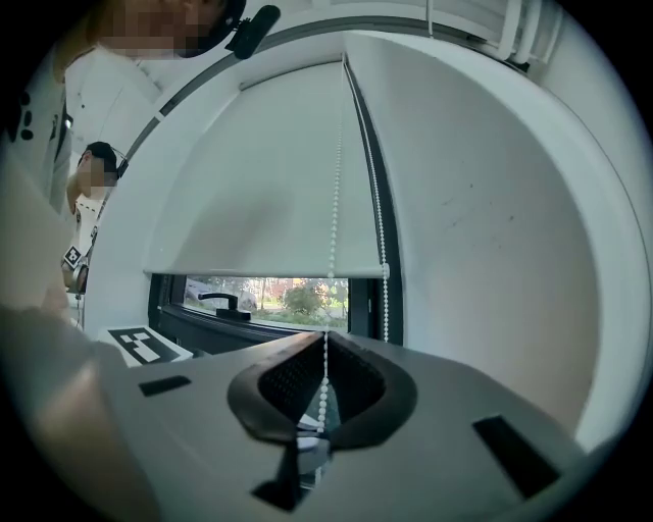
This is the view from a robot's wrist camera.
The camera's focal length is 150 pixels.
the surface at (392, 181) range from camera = 251 mm
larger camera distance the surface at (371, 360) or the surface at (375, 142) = The surface at (375, 142)
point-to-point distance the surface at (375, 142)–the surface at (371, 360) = 406 mm
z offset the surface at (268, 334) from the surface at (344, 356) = 199 mm
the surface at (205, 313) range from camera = 358 mm
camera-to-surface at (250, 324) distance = 323 mm
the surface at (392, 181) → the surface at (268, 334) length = 379 mm
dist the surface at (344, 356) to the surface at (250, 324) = 319 mm
